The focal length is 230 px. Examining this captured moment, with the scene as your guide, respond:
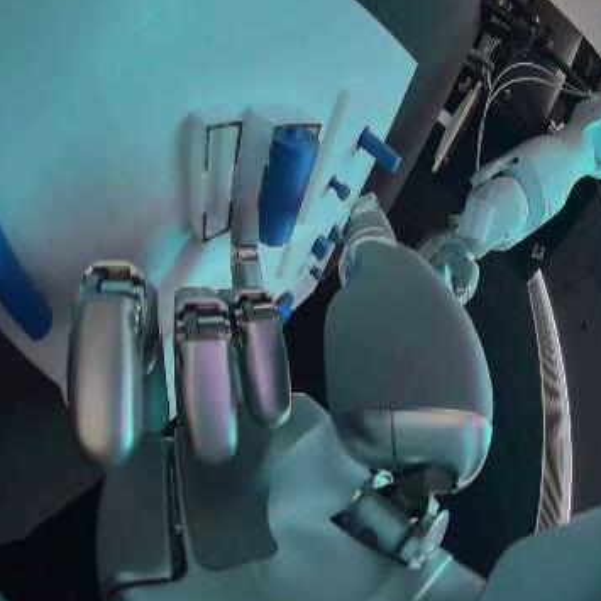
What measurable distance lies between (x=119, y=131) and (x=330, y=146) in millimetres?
155

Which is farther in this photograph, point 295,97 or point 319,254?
point 319,254

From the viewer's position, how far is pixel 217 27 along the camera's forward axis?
56mm

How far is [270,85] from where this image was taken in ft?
0.302

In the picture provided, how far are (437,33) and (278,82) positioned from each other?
11.38 inches

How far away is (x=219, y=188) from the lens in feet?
0.349

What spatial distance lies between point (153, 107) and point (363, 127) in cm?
19.2

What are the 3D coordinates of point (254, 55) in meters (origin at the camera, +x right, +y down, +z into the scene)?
(-0.020, -0.085, 0.075)

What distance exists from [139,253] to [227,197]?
53 mm

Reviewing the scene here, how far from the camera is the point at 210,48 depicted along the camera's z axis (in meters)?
0.060

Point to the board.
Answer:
(93,80)

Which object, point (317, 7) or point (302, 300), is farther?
point (302, 300)

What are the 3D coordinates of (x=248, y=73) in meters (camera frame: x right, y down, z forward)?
(-0.023, -0.081, 0.080)

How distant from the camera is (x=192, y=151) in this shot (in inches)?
3.38

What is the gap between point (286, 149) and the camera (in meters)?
0.101

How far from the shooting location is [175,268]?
12.4 centimetres

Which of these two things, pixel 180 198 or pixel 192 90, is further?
pixel 180 198

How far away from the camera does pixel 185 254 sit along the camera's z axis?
0.407ft
